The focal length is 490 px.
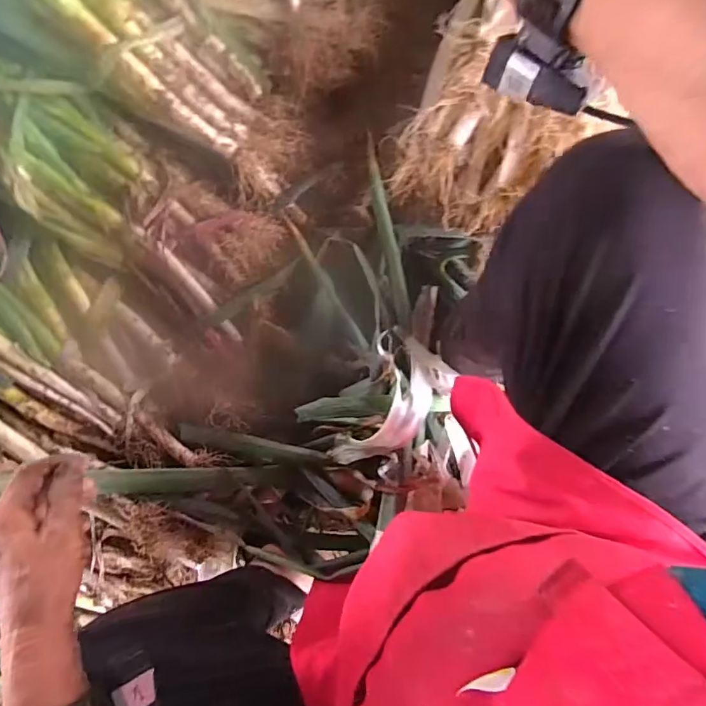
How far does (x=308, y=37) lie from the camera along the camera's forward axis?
2.476 ft

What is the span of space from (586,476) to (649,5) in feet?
0.948

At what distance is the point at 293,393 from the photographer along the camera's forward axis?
30.38 inches

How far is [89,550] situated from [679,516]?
71.6cm

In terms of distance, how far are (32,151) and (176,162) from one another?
20.7cm

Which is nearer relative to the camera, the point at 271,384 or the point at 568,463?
the point at 568,463

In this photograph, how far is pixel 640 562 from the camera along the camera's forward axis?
30.7 centimetres

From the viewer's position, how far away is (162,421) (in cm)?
71.3

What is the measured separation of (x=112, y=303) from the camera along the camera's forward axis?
2.489 ft

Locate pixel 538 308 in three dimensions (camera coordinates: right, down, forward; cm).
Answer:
(13.9, -3.1, 39.0)

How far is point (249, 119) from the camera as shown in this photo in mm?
791

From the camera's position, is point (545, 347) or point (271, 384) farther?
point (271, 384)

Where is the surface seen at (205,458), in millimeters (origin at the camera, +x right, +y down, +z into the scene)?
(-227, 164, 720)

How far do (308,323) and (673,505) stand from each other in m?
0.521

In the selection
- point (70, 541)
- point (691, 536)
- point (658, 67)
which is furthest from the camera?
point (691, 536)

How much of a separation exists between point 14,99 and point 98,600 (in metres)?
0.747

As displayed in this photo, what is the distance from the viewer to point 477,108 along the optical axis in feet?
2.253

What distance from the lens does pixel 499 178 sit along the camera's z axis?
71.2 centimetres

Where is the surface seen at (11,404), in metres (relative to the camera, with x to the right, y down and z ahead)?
(-0.510, 0.078, 0.687)

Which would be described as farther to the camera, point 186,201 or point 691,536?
point 186,201

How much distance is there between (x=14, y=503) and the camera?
0.340 meters

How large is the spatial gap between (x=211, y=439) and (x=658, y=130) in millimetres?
634

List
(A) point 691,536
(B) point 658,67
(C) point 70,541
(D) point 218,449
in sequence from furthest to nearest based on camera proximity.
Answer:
1. (D) point 218,449
2. (A) point 691,536
3. (C) point 70,541
4. (B) point 658,67
